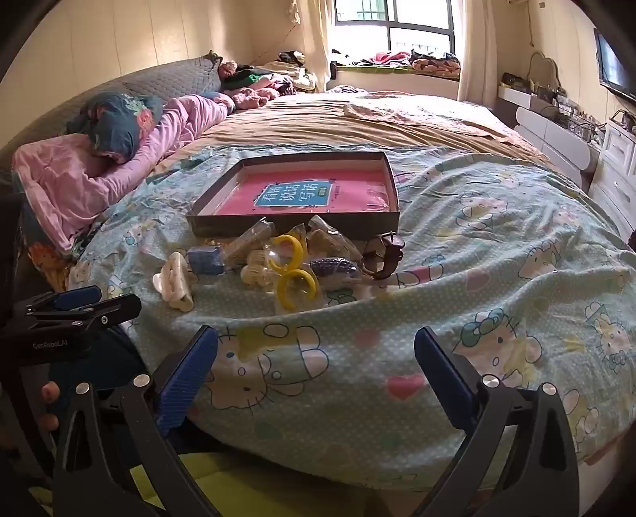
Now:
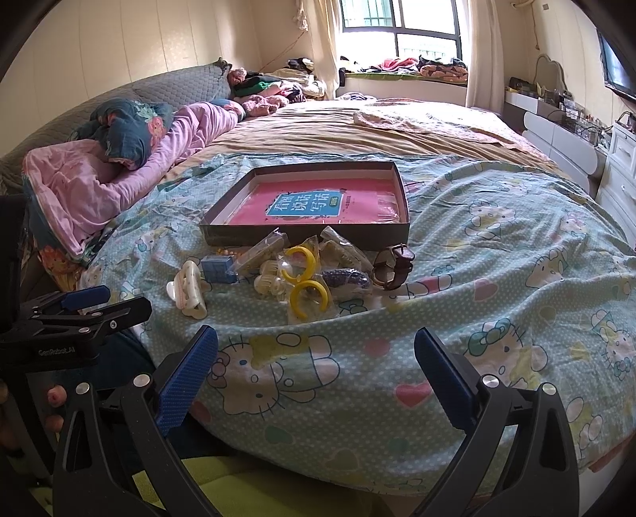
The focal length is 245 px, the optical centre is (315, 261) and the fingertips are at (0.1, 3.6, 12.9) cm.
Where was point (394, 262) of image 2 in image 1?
[384, 251]
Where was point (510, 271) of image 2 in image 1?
[503, 261]
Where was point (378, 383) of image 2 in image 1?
[368, 375]
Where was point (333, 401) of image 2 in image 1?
[323, 394]
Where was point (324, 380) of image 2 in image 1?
[312, 373]
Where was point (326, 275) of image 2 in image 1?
[314, 264]
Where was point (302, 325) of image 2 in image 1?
[290, 315]
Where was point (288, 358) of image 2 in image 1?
[276, 350]
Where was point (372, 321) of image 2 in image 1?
[362, 311]
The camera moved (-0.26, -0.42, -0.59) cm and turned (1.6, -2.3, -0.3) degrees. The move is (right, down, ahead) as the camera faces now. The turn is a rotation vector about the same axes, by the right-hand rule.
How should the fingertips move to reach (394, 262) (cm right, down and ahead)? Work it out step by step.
Same point in image 1: (384, 251)
Lens distortion: small
Without the rotation = (384, 251) rotated by (-1.6, 2.3, 0.3) degrees = (395, 258)
Parallax in y = 258 - 262 = -4 px, too small to triangulate
Depth ≈ 20.8 cm
Right of the camera ≈ 7.0 cm
Down from the camera ≈ 0.1 cm
From the fingertips = (right, down, depth) - fingertips = (7.0, 0.1, 20.8) - (0.1, 3.6, 12.9) = (6.9, -3.5, 7.9) cm
Between the fingers? no
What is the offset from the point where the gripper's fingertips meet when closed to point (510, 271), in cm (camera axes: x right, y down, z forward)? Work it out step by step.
Same point in image 1: (503, 261)
Lens distortion: too large to triangulate
Depth ≈ 21.9 cm
Right of the camera ≈ 22.8 cm
Down from the camera ≈ 1.1 cm
From the fingertips = (right, down, depth) - fingertips = (22.8, 1.1, 21.9) - (0.1, 3.6, 12.9) = (22.7, -2.5, 9.0) cm
Between the fingers? no
